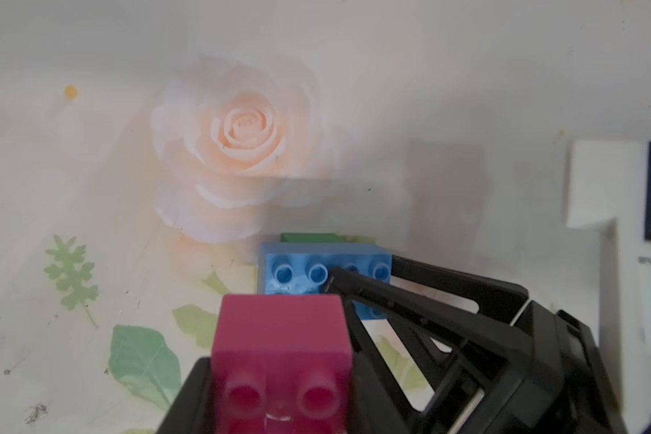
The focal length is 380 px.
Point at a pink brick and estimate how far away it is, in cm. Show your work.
Location: (281, 335)
Endpoints: (212, 384), (349, 384)
Size in pixels = 349 - 212 = 137 px
Actual size ~ 3.0 cm
Distance = focal length * actual size / size in pixels = 380 * 3.0 / 137 = 8.3 cm
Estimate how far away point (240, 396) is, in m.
0.084
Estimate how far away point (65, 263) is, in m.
0.193
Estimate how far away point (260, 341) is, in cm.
8.7
